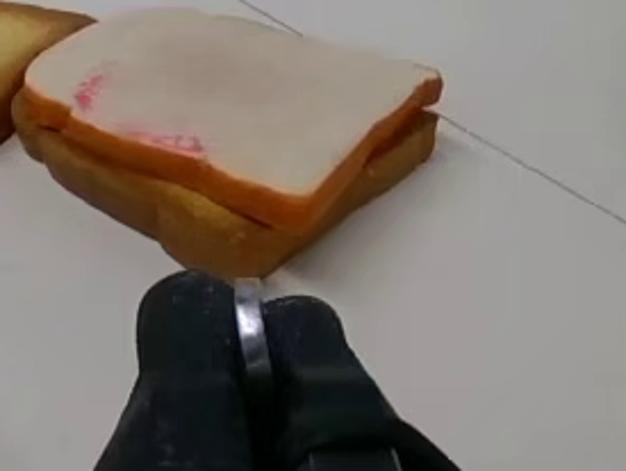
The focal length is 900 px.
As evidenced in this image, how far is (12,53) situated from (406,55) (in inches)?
6.78

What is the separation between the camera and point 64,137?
310mm

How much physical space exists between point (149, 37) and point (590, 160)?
17.1 centimetres

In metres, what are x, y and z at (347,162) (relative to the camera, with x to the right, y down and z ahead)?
(0.010, -0.023, 0.292)

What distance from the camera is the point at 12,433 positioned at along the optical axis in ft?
0.743

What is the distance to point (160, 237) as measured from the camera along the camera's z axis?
29.2 centimetres

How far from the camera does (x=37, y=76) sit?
320mm

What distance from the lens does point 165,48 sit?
34.0 cm

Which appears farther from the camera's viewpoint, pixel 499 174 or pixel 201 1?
pixel 201 1

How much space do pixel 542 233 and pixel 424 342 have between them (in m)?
0.072

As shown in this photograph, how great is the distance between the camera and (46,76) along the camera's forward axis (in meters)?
0.320

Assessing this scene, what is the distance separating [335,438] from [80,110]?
0.831ft

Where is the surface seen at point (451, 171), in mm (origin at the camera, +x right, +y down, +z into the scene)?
(49, -23, 343)

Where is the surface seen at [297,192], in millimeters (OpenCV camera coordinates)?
(-5, -13, 273)

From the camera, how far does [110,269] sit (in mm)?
284

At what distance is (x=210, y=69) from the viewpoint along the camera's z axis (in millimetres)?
331

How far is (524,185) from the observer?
0.339m

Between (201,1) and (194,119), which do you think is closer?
(194,119)

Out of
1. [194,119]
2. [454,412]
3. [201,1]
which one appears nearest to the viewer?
[454,412]

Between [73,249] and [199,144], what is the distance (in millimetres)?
54

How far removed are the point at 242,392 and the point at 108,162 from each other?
0.764ft

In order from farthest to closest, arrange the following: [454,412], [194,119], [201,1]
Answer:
[201,1] > [194,119] > [454,412]
